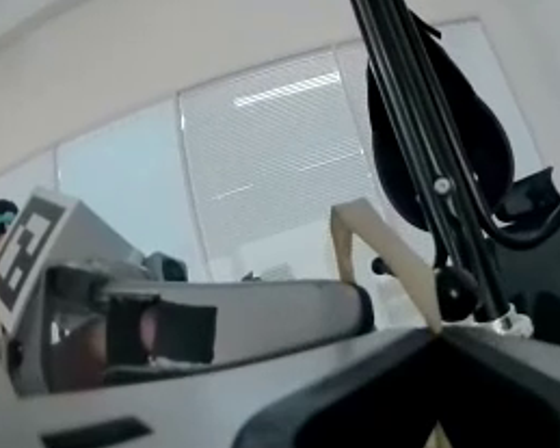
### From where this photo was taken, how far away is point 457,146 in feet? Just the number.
0.7

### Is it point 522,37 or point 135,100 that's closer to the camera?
point 522,37

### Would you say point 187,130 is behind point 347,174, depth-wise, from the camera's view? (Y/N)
Y

